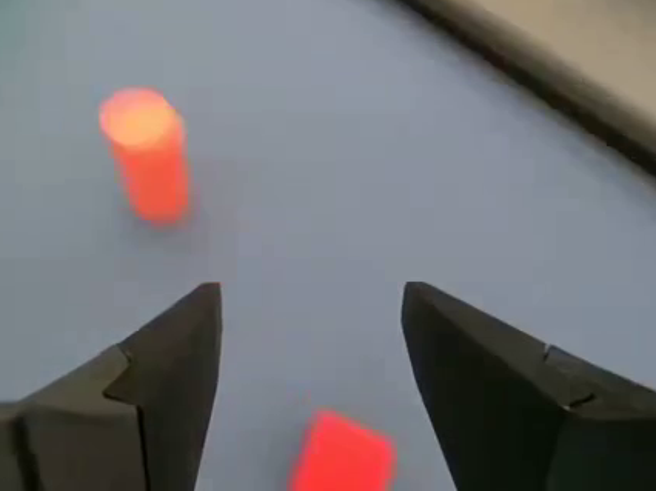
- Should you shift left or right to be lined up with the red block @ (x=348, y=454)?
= right
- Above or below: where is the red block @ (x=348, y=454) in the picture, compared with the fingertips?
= below
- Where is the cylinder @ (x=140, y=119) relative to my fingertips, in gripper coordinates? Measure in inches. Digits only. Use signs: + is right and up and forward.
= (-2.2, 1.0, 3.5)
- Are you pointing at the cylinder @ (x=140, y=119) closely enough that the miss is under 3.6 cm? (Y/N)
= N
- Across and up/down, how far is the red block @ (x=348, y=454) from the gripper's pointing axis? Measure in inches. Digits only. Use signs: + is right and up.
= (0.6, -2.8)
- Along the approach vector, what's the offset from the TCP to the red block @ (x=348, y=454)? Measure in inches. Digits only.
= 1.1
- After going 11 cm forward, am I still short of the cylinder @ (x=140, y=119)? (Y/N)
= N
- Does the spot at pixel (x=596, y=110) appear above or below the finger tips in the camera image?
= above
